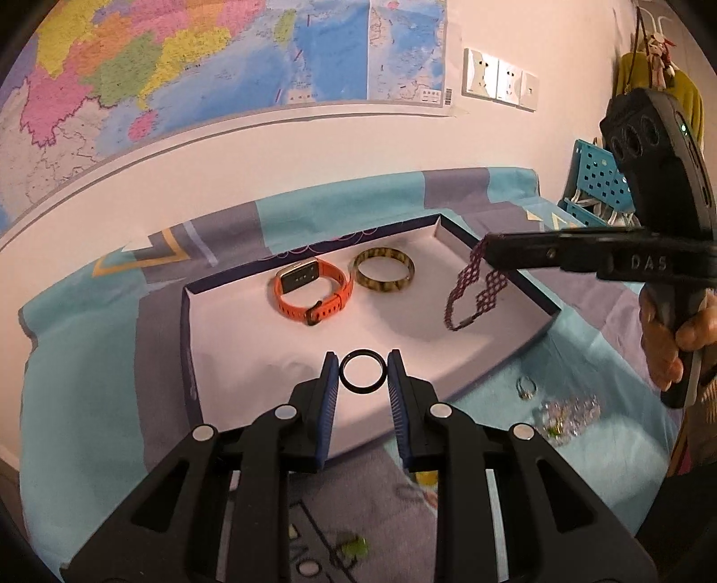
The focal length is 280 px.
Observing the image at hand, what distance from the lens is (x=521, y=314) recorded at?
242 mm

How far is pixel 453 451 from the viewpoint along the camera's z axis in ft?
0.20

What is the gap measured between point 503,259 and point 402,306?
118 millimetres

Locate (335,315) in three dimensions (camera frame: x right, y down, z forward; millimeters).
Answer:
(-22, 23, 236)

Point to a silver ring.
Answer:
(525, 388)

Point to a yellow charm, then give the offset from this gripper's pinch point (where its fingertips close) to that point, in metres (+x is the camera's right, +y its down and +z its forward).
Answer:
[424,477], offset (0.038, 0.077, 0.003)

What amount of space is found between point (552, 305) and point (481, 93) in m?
0.38

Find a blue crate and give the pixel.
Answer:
[596, 184]

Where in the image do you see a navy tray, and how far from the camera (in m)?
(187, 340), 0.185 m

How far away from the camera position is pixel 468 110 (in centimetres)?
37.2

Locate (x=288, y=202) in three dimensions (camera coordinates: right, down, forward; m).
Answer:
(-0.091, -0.109, 0.325)

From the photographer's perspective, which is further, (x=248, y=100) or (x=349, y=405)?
(x=248, y=100)

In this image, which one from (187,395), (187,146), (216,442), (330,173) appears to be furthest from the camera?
(330,173)

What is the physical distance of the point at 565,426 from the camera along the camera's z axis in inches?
6.00

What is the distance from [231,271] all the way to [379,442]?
0.634 ft

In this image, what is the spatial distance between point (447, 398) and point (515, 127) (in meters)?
0.57

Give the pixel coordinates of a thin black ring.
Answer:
(363,372)

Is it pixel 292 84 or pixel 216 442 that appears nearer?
pixel 216 442

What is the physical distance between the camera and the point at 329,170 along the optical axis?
1.117 feet

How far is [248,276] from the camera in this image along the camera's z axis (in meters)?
0.25

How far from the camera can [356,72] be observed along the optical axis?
0.27 m

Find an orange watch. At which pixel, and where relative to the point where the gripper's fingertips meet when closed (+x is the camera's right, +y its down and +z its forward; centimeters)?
(311, 292), offset (-4.6, -3.2, 12.6)

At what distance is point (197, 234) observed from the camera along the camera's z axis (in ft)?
0.92
